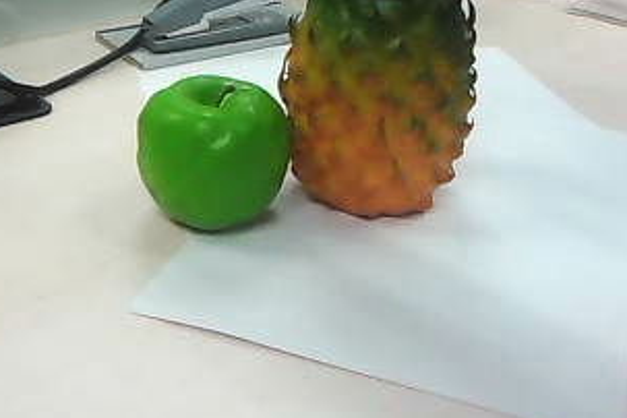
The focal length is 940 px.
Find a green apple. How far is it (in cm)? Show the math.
Pixel: (214, 135)
Endpoints: (137, 152), (288, 152)
Size in the image = 288 - 137 = 151 px
Physical size ≈ 7.6 cm
Depth = focal length · physical size / size in the image = 940 · 7.6 / 151 = 47.3 cm
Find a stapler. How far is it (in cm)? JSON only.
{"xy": [224, 13], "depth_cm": 74.1}
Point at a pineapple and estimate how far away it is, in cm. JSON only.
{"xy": [379, 63], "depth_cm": 44.9}
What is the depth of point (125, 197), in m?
0.517
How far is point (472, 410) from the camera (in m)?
0.363
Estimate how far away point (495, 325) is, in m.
0.412
